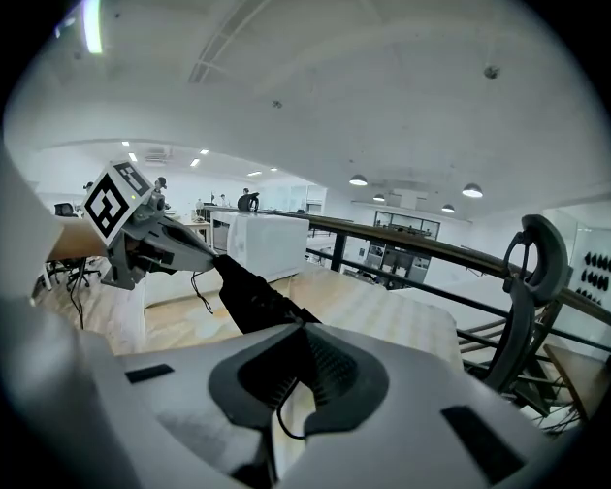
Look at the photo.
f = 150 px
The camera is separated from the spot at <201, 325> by 11.4 inches.
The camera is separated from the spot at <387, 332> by 13.6 inches.
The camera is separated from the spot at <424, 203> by 179.0 inches.
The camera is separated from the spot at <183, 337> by 9.4 inches.
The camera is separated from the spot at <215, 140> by 86.9 inches.
